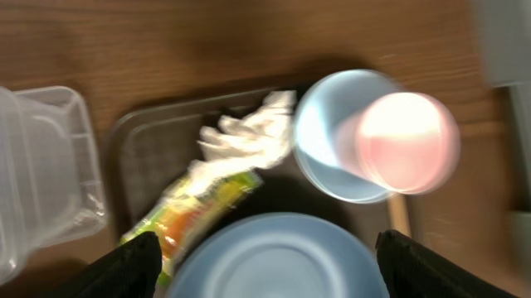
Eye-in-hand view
Query: Which side should I shove the brown tray @ (152, 150) from, left or right, so it slides out of the frame across the more distant side edge?
Result: left
Query: With pixel columns counted from the left edge, is the brown tray @ (152, 150)'s column minus the centre column positive or negative?
Result: negative
